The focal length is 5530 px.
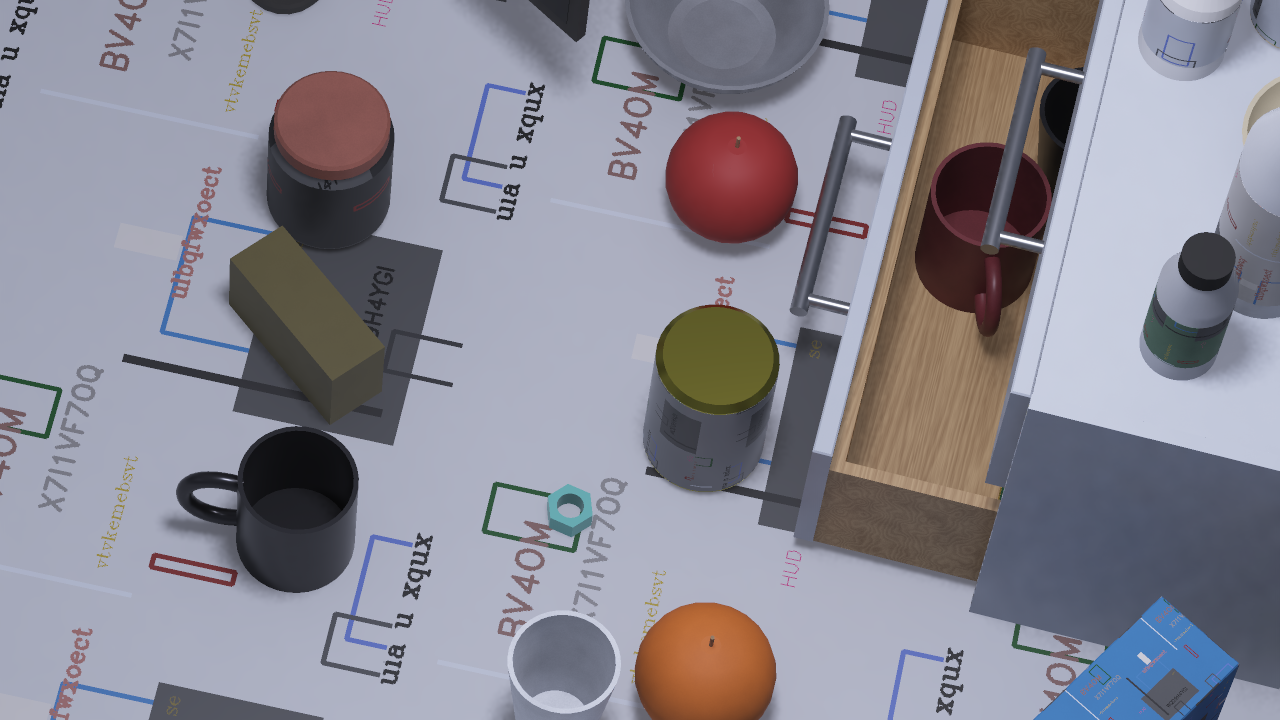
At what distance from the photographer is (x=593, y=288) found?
3.416 metres

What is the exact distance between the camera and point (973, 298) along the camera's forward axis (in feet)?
11.145

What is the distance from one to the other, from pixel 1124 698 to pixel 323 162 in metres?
0.610

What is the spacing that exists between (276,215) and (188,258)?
60mm

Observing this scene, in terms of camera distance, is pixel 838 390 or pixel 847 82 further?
pixel 847 82

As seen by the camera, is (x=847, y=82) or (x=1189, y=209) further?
(x=847, y=82)

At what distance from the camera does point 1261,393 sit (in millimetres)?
3114

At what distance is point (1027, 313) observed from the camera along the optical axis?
319.8 centimetres

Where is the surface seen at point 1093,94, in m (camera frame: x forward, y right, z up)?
(3.214, 0.264, 0.154)

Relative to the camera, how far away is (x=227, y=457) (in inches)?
131.55

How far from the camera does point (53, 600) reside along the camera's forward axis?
3288mm

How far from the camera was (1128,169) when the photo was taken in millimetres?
3178

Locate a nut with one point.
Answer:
[573, 498]

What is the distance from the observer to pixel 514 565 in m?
3.321

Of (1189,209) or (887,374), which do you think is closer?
(1189,209)

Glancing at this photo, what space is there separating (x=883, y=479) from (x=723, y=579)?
13.5 cm

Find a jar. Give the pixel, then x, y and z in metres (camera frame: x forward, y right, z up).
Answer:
(330, 160), at (3.331, -0.187, 0.120)

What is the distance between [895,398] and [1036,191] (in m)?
0.153

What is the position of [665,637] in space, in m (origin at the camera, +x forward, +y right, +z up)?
(3.230, 0.015, -0.162)
